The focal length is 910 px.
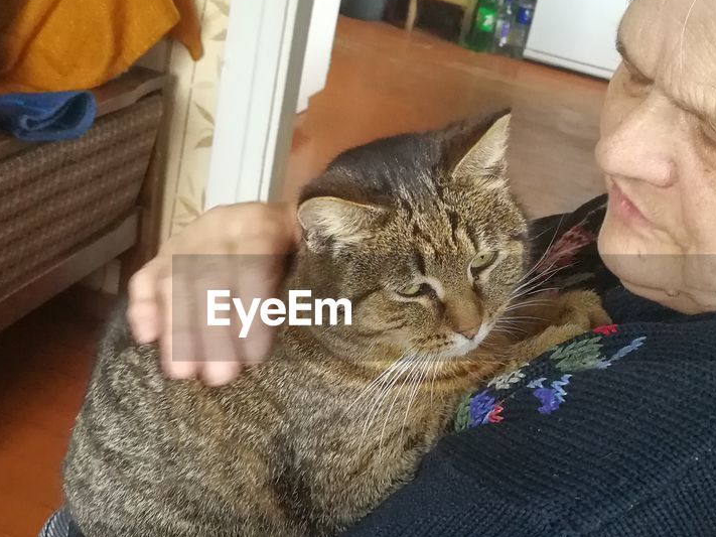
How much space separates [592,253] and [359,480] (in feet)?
1.29

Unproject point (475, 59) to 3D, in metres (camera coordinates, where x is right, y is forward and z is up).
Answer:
(0.64, 5.00, 1.14)

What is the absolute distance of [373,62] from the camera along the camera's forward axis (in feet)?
14.5

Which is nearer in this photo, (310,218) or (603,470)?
(603,470)

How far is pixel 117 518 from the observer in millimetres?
996

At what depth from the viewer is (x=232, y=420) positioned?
3.24 feet

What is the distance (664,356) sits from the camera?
64cm

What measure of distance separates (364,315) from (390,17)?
415 centimetres

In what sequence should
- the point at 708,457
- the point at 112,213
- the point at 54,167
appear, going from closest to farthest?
the point at 708,457
the point at 54,167
the point at 112,213

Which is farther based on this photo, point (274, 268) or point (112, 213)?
point (112, 213)

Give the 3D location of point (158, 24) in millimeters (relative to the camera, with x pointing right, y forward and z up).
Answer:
(-433, 1996, 528)

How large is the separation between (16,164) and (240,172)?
63 centimetres

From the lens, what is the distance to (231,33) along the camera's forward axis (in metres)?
2.12

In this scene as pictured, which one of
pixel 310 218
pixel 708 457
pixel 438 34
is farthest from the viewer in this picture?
pixel 438 34

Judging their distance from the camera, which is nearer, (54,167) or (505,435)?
(505,435)

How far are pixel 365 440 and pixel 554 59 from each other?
178 inches

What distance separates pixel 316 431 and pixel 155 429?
19 centimetres

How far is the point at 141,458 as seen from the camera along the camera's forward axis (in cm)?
102

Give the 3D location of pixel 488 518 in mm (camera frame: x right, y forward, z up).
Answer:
(85, 579, -162)

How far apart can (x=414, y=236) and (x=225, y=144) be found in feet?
4.33

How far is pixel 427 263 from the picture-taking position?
101cm

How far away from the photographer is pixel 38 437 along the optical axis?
2011 millimetres

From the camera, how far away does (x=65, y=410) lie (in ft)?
6.92
